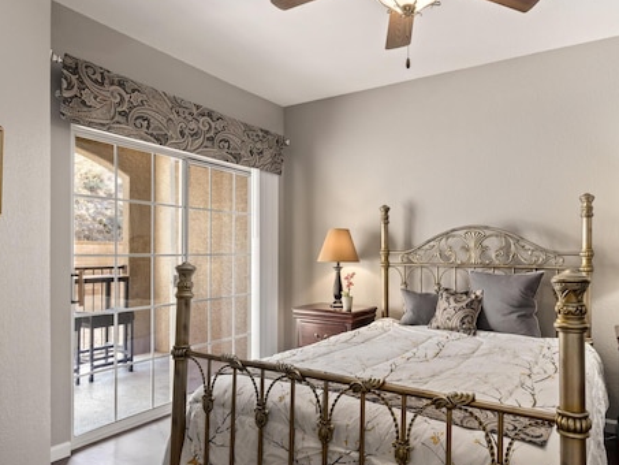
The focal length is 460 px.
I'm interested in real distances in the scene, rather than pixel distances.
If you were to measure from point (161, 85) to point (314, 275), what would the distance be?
210cm

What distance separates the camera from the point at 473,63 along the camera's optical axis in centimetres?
354

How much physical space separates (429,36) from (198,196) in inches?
85.8

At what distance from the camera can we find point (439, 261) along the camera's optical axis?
12.0ft

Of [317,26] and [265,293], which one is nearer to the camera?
[317,26]

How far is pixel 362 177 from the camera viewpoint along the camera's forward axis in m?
4.17

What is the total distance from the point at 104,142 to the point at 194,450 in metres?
2.21

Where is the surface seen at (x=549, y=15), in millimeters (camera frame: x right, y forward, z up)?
(1502, 2787, 1348)

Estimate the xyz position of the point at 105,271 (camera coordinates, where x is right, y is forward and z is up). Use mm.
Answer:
(-1363, 3191, -268)

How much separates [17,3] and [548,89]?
3.25 meters

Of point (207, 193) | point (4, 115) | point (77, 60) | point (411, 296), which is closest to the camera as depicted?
point (4, 115)

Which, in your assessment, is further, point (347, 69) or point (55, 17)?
point (347, 69)

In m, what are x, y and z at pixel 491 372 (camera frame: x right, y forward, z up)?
(0.81, 1.95, -0.63)

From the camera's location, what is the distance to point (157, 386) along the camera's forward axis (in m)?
3.50

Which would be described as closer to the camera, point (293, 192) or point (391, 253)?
point (391, 253)

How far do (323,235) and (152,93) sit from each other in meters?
1.93

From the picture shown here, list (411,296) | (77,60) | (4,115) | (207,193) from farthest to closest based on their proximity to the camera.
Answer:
(207,193) > (411,296) > (77,60) > (4,115)

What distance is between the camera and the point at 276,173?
4517 mm

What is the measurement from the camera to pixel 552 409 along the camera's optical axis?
4.78ft

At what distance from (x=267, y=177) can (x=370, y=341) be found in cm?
228

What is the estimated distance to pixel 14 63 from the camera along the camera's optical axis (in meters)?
2.19

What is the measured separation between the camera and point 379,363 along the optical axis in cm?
216

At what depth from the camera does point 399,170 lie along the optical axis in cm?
396
